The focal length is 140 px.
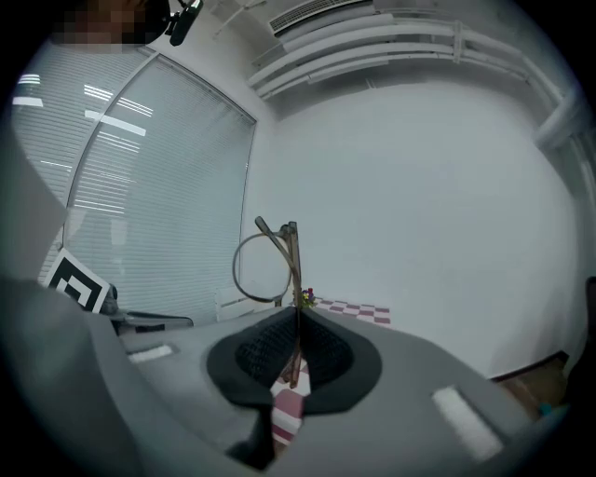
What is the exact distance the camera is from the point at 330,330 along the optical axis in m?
0.072

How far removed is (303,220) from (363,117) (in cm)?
100.4

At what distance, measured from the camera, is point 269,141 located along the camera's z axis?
128.3 centimetres

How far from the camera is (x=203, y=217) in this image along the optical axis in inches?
31.79

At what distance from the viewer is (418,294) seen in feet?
2.138

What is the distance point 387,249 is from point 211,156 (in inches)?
52.47

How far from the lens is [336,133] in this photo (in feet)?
3.255

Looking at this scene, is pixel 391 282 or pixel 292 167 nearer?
pixel 391 282

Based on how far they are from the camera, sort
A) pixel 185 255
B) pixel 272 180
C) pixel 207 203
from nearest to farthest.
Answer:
pixel 185 255
pixel 207 203
pixel 272 180

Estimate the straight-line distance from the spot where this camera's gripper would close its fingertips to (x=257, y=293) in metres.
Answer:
1.140

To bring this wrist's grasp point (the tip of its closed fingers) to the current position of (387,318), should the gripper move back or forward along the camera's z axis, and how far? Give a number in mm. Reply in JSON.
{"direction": "forward", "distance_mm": 494}

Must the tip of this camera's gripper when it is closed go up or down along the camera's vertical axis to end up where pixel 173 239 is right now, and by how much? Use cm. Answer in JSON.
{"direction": "up", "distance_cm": 4.6}

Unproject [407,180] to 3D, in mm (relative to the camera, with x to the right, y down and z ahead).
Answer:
(688, -372, 727)

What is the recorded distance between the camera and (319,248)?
0.993 m

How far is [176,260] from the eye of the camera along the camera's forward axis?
65.6cm

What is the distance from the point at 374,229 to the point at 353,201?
23.5 centimetres

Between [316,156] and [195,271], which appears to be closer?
[195,271]

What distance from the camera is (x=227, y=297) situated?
33.69 inches

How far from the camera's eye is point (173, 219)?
0.650 m

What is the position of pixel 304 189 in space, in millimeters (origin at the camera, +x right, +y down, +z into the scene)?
(47, -392, 1087)

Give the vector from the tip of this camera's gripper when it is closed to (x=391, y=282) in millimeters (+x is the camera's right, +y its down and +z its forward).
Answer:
(566, 214, 635)

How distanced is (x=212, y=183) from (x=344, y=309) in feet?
3.863

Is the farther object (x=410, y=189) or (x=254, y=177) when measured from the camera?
(x=254, y=177)

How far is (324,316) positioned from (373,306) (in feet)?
2.891

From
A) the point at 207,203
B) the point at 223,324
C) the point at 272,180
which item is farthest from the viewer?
the point at 272,180

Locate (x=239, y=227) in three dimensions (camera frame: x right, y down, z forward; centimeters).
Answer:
(-46.1, -8.4, 104.2)

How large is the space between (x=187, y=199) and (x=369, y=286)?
125.2 centimetres
